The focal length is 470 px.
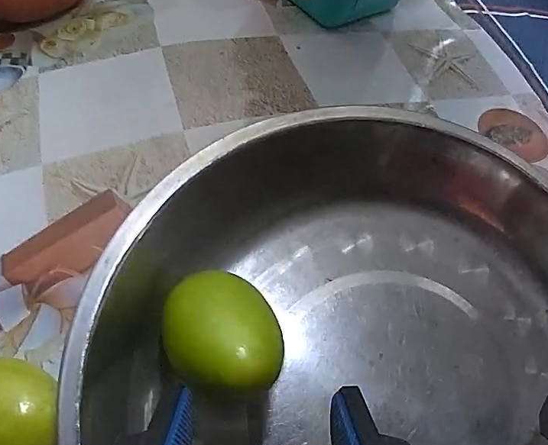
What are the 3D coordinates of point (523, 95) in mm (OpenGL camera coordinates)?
(159, 85, -264)

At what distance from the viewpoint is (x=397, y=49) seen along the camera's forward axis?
0.265 meters

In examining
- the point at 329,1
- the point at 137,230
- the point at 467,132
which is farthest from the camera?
the point at 329,1

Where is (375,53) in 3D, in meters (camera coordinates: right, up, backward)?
(0.060, 0.100, -0.259)

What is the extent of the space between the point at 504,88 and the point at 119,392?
10.71 inches

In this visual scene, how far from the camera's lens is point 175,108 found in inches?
8.53

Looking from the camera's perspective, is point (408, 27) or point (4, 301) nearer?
point (4, 301)

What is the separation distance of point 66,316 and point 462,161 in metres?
0.178

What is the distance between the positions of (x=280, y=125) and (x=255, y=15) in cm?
12.1

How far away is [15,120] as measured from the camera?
0.203 metres

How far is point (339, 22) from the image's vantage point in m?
0.261

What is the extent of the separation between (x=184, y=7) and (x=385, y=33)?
4.84 inches

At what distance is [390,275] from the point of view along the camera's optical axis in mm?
193

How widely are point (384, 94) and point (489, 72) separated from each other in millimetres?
88

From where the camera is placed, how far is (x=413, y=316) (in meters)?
0.185

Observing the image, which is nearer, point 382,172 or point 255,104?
point 382,172

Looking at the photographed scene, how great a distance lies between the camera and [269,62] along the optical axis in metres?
0.241

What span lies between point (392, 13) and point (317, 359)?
0.762 ft

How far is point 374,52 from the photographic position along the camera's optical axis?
0.260 meters

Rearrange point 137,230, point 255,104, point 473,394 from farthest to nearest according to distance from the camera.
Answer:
point 255,104 > point 473,394 > point 137,230

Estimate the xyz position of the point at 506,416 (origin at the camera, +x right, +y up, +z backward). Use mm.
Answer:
(100, -79, -169)

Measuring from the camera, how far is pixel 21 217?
181 mm

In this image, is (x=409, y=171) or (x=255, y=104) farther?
(x=255, y=104)
